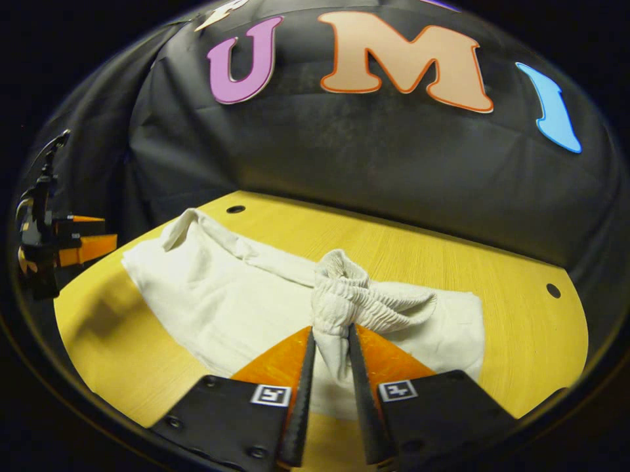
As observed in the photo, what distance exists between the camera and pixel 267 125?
43.4 cm

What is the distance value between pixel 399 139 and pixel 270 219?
1.221ft

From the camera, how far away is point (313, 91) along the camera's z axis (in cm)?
35.3

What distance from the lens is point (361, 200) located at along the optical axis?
505 millimetres

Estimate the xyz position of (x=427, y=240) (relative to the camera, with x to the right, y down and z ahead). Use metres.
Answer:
(0.256, 0.010, 0.432)

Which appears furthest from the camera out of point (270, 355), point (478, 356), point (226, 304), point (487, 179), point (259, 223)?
point (259, 223)

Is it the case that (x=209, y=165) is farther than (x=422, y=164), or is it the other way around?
(x=209, y=165)

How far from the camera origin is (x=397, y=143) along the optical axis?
1.237ft

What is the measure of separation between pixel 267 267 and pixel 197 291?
0.388 ft

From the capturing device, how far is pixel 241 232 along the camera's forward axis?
46.9 centimetres

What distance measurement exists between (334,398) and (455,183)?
1.551ft

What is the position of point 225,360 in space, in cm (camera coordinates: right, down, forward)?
(-10.2, 15.5, 17.8)

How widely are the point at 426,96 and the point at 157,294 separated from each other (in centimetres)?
62.9

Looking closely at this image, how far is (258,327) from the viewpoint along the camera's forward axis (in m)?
0.223

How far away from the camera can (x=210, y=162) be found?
553 millimetres

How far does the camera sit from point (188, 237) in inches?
14.18

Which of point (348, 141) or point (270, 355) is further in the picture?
point (348, 141)

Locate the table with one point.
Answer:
(516, 341)

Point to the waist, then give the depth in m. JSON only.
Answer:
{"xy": [358, 301], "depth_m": 0.144}
